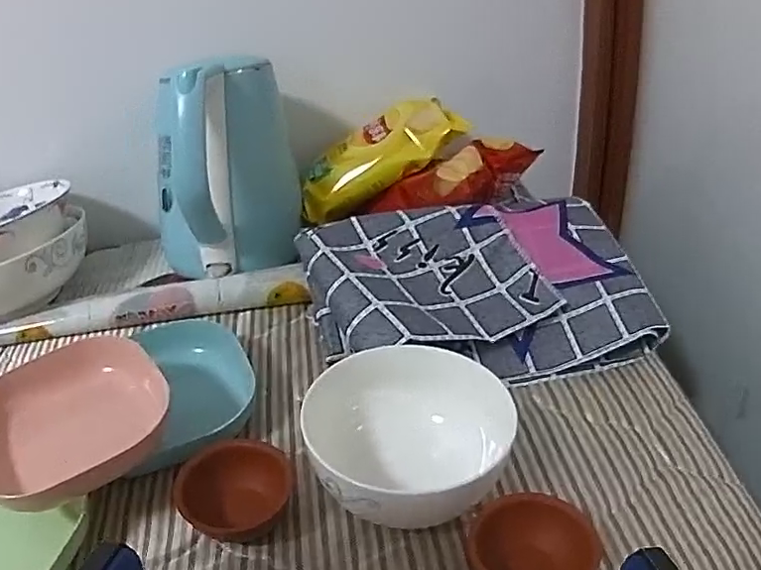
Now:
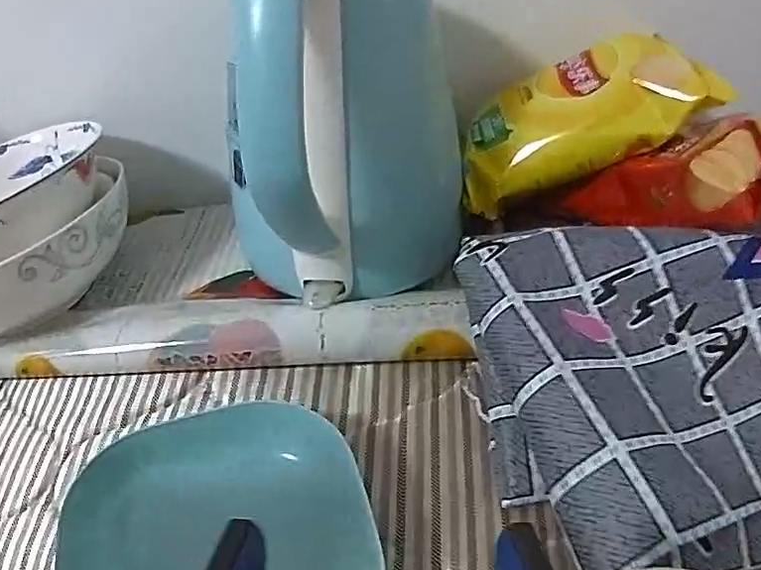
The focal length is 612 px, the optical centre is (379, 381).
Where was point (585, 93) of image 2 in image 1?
[378, 141]
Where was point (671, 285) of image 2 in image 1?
[420, 236]
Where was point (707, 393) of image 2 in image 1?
[447, 290]
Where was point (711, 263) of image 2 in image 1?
[446, 221]
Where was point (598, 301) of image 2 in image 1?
[376, 250]
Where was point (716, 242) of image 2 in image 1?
[449, 210]
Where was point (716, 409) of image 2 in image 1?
[453, 297]
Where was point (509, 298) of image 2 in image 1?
[322, 249]
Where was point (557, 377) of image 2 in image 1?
[347, 279]
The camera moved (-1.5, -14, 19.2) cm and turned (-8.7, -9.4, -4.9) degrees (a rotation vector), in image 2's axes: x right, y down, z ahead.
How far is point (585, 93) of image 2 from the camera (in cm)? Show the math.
Match in image 1: (378, 141)
Lens distortion: too large to triangulate
Depth ≈ 33.6 cm
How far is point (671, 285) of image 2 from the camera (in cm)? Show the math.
Match in image 1: (420, 236)
Lens distortion: too large to triangulate
Depth ≈ 27.1 cm
